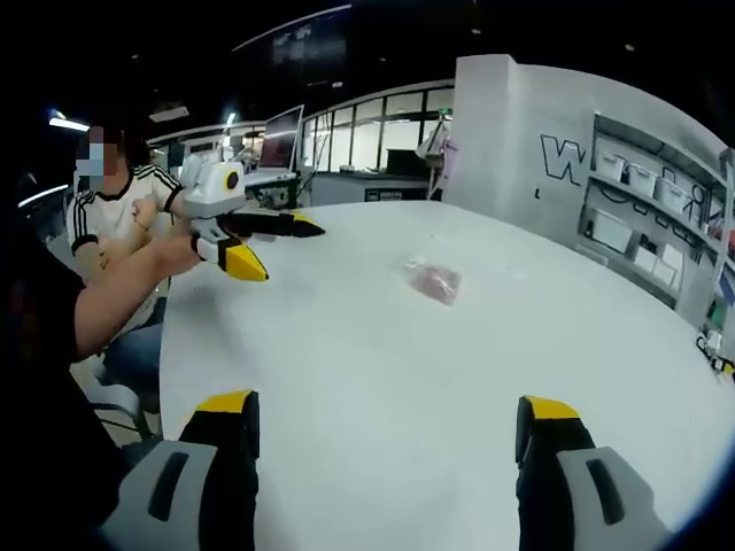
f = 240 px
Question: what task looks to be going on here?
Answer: Someone seems to be using hand-held grippers to handle a small item on a tabletop.

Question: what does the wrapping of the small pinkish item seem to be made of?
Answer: Clear thin plastic

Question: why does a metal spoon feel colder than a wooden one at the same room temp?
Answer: Metal conducts heat away from your hand faster than wood does.

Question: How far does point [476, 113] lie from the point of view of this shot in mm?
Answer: approximately 2052 millimetres

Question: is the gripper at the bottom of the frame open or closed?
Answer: Open, jaws wide apart

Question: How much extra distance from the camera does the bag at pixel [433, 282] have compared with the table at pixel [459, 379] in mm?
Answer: approximately 161 millimetres

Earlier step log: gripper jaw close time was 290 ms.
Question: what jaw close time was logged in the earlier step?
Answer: The logged jaw close time was 290 ms.

